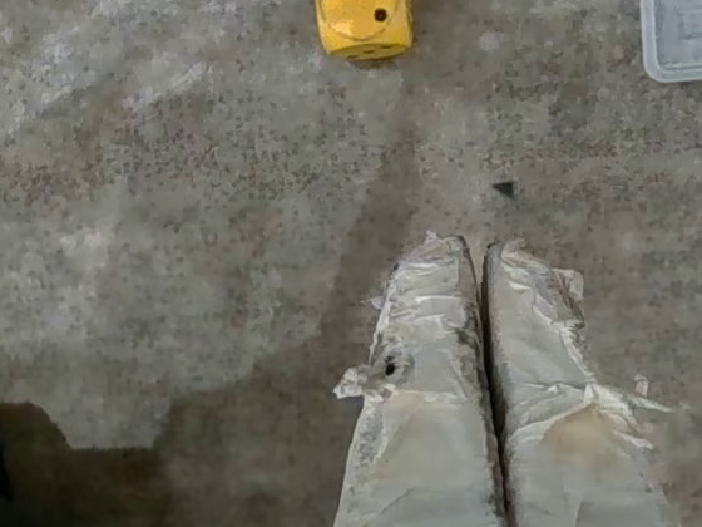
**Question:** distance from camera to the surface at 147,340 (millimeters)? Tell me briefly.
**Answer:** I'd say 549 millimeters.

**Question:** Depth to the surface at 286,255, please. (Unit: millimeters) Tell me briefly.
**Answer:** It's roughly 533 millimeters from the lens.

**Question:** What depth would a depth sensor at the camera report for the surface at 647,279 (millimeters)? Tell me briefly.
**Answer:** It's roughly 505 millimeters from the lens.

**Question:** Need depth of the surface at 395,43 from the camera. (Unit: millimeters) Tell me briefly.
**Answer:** I'd estimate 474 millimeters.

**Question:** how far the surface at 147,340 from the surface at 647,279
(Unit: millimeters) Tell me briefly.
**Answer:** It comes to 332 millimeters.

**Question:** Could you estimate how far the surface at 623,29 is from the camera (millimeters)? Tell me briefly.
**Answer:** The surface at 623,29 sits about 497 millimeters away.

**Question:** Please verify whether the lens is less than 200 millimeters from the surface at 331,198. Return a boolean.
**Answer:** false

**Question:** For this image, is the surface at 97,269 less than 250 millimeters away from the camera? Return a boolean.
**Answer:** false

